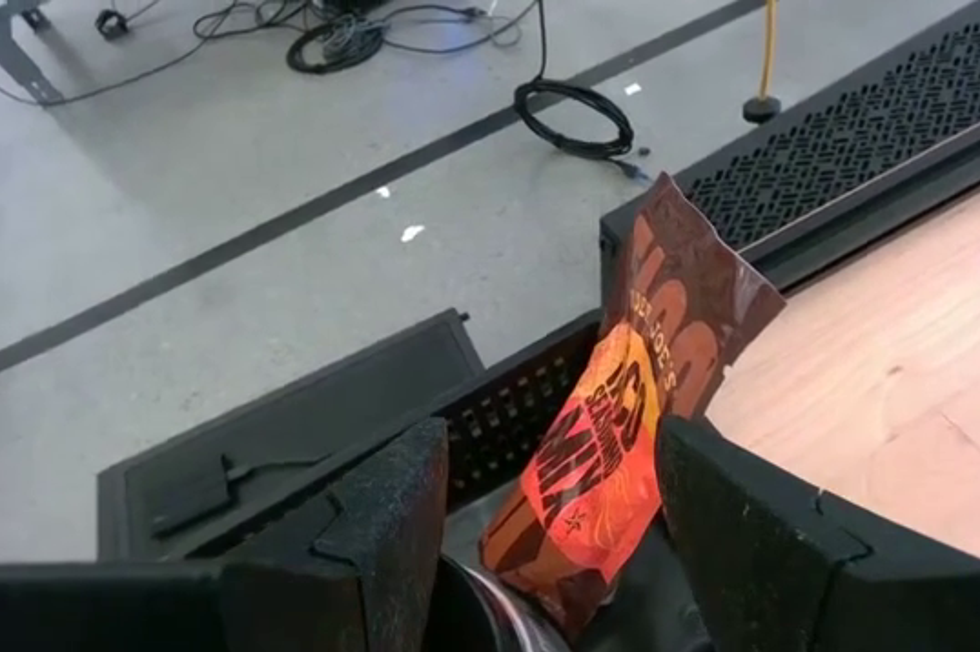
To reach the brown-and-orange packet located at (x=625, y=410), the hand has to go right.
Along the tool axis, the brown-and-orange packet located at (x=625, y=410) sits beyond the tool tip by 4.1 centimetres.
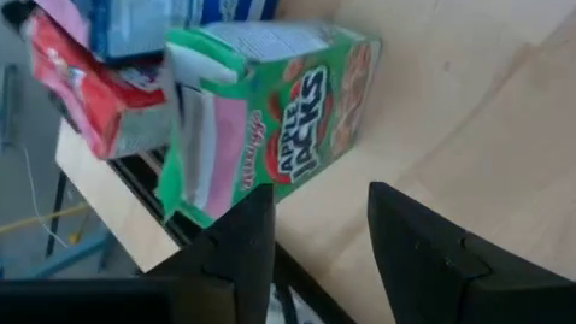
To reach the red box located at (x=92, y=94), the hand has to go left.
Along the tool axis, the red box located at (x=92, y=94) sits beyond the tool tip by 8.0 centimetres.
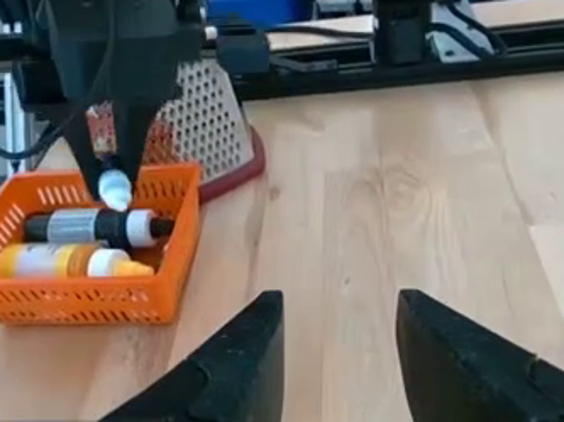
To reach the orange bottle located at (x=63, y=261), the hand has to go left.
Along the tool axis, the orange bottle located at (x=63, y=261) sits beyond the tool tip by 22.2 centimetres.
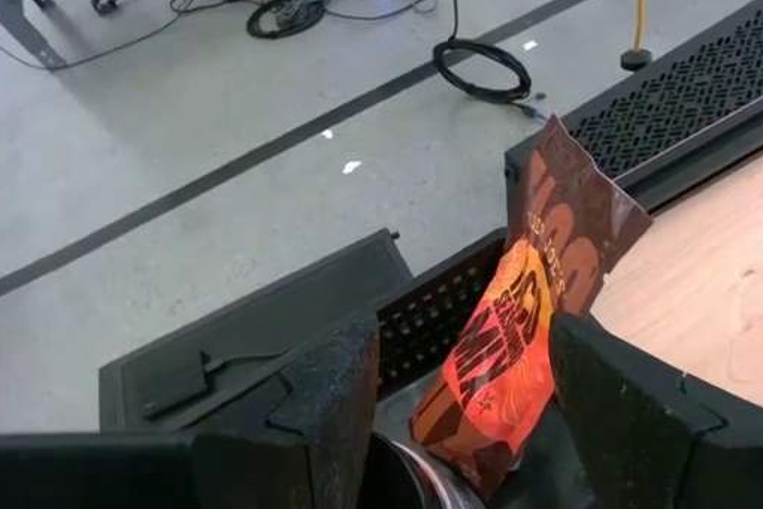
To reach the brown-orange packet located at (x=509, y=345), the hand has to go right.
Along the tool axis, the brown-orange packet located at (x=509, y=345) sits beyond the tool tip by 3.9 centimetres.
